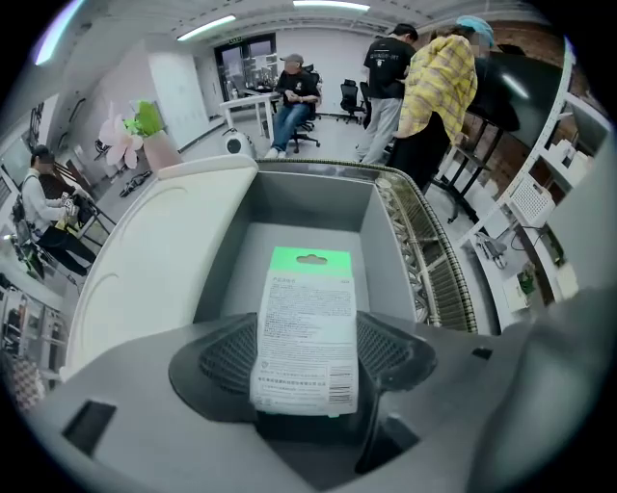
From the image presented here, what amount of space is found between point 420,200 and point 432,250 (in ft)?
0.340

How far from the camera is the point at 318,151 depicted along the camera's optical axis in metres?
1.747

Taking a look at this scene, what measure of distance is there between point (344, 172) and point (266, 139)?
2.571 m

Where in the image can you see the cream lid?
(145, 270)

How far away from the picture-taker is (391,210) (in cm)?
21.6

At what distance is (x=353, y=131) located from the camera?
2482 mm

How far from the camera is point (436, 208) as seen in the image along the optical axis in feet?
3.810

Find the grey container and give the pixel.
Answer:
(381, 231)

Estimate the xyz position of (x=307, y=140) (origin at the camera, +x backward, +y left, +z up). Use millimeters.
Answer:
(-1863, -14, 1540)

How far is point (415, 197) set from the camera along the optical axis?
8.68 inches

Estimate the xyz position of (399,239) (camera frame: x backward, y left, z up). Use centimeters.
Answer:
(-18.4, -13.1, 0.8)

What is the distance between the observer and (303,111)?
127.8 cm

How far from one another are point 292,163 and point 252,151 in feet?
5.219

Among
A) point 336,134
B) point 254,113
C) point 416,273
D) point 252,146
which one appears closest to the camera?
point 416,273

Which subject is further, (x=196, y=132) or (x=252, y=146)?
(x=196, y=132)

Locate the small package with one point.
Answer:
(307, 327)

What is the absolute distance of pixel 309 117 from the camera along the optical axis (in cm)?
145.4

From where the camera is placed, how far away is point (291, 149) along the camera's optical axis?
1777 mm

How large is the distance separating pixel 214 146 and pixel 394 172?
10.320 ft

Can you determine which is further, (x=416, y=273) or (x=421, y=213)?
(x=421, y=213)
